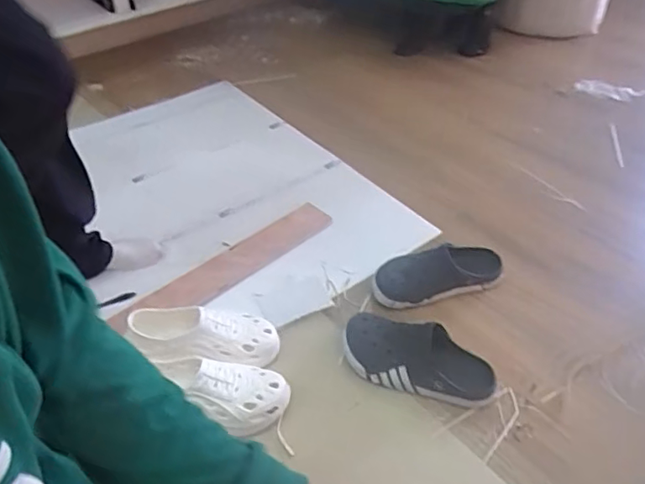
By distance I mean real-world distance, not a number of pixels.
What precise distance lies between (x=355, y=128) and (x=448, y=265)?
69.1cm

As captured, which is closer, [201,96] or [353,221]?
[353,221]

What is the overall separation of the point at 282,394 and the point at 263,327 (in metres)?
0.14

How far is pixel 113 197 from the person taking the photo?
1.34m

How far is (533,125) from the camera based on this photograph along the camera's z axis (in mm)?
1543

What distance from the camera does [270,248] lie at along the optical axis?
1.18 m

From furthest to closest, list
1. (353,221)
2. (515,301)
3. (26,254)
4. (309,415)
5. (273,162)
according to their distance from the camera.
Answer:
(273,162) → (353,221) → (515,301) → (309,415) → (26,254)

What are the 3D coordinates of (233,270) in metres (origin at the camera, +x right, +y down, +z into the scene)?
(-0.185, 0.060, 1.122)

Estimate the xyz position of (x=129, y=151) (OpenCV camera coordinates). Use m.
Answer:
(-0.510, -0.239, 1.434)

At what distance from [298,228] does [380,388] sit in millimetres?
433

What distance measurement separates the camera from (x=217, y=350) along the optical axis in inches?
36.57

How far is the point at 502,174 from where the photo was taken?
4.674 ft

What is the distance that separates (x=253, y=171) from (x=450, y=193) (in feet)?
1.67

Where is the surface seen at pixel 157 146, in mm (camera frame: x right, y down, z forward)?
(-450, -260, 1478)

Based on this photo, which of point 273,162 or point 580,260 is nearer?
point 580,260

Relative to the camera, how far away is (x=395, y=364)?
913 mm

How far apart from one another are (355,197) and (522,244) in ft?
1.32

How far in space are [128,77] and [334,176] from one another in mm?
927

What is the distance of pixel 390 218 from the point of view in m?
1.27

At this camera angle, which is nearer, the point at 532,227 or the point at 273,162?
the point at 532,227

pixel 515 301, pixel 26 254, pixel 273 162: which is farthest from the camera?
pixel 273 162

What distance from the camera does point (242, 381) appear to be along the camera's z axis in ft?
2.90

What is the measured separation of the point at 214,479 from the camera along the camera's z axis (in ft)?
1.36
